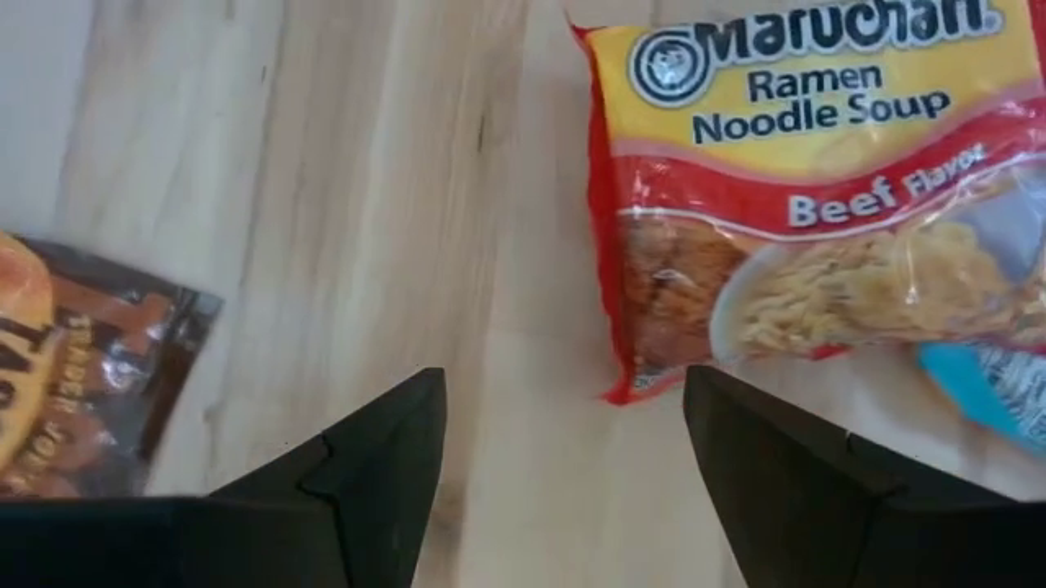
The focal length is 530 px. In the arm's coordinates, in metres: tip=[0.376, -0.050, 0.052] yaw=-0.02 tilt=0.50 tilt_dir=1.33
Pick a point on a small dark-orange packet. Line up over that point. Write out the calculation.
Small dark-orange packet: pixel (82, 376)
Spot straight below the gripper: (535, 384)
Error right in the image ≈ -0.130 m
Error up in the image ≈ 0.003 m
Image right, in the arm's axes = (cos(yaw), sin(yaw)) = (cos(-0.02), sin(-0.02)) = (1.000, -0.020)
Image up, in the arm's axes = (-sin(yaw), cos(yaw)) = (0.020, 1.000)
Move = error right × image right + error up × image up = -0.130 × (1.000, -0.020) + 0.003 × (0.020, 1.000) = (-0.130, 0.006) m
Target = tip + move = (0.376, -0.050) + (-0.130, 0.006) = (0.246, -0.044) m
Distance to move = √((-0.130)² + 0.006²) = 0.130 m
Lined up before the move (within 0.02 m)? 0.130 ≥ 0.02, so no
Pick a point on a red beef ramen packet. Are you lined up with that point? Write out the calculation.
Red beef ramen packet: pixel (819, 164)
Spot straight below the gripper: (535, 384)
Error right in the image ≈ 0.074 m
Error up in the image ≈ 0.059 m
Image right, in the arm's axes = (cos(yaw), sin(yaw)) = (cos(-0.02), sin(-0.02)) = (1.000, -0.020)
Image up, in the arm's axes = (-sin(yaw), cos(yaw)) = (0.020, 1.000)
Move = error right × image right + error up × image up = 0.074 × (1.000, -0.020) + 0.059 × (0.020, 1.000) = (0.075, 0.058) m
Target = tip + move = (0.376, -0.050) + (0.075, 0.058) = (0.451, 0.008) m
Distance to move = √(0.075² + 0.058²) = 0.095 m
Lined up (within 0.02 m)? 0.095 ≥ 0.02, so no
